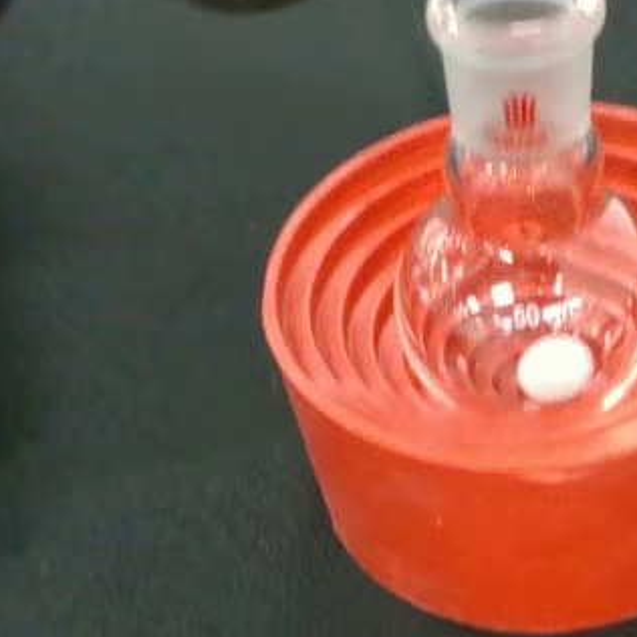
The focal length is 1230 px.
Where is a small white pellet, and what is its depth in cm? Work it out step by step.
Location: (557, 371)
Endpoints: (517, 369), (591, 369)
Span in the image = 591 − 517 = 74 px
Real span ≈ 1.2 cm
Depth = focal length × real span / span in the image = 1230 × 1.2 / 74 = 19.9 cm
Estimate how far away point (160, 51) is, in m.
0.36
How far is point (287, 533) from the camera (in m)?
0.25
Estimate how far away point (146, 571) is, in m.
0.24
